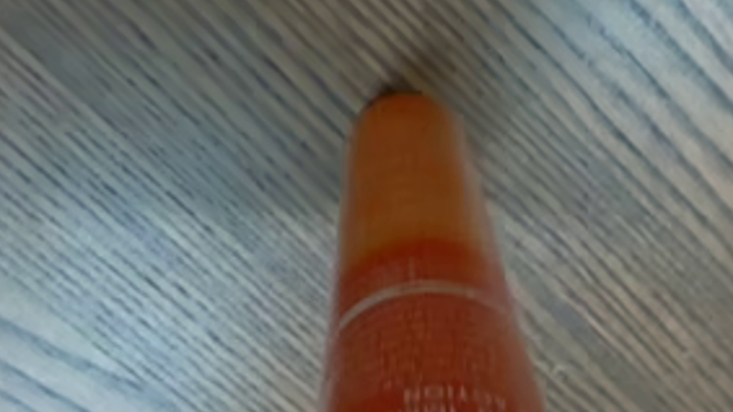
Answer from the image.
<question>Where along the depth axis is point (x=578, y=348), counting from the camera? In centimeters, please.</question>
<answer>Roughly 21.0 centimeters from the viewpoint.</answer>
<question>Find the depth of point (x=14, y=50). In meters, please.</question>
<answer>The depth is 0.184 meters.</answer>
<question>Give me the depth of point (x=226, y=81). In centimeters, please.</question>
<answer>Somewhere near 18.6 centimeters.</answer>
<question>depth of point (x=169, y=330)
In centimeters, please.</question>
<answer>Estimated at 21.0 centimeters.</answer>
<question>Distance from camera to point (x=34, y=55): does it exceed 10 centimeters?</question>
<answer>yes</answer>
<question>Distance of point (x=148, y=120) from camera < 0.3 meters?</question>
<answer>yes</answer>
